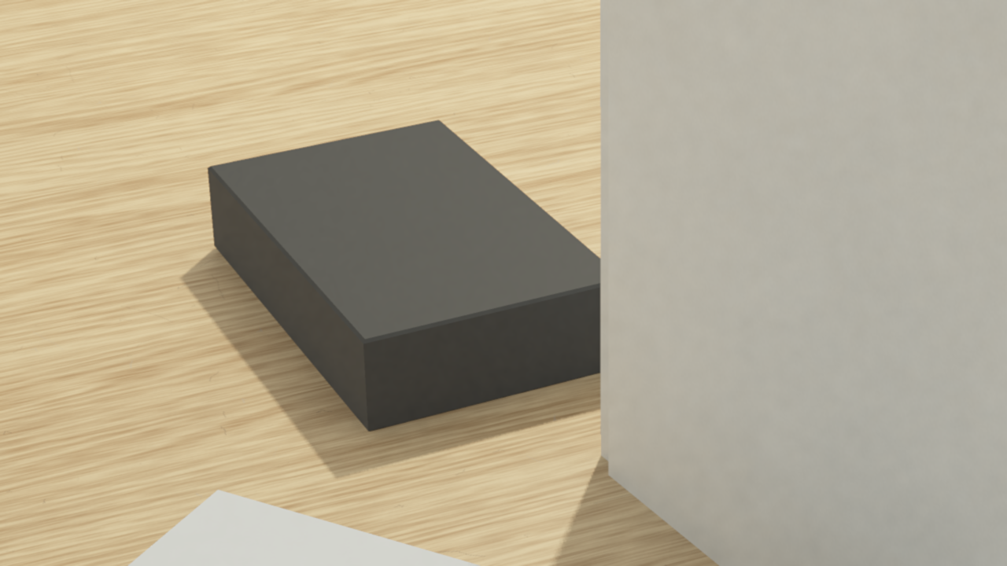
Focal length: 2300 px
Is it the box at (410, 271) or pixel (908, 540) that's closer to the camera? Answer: Pixel (908, 540).
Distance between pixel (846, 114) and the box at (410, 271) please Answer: 190 millimeters.
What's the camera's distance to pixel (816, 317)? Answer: 474 millimeters.
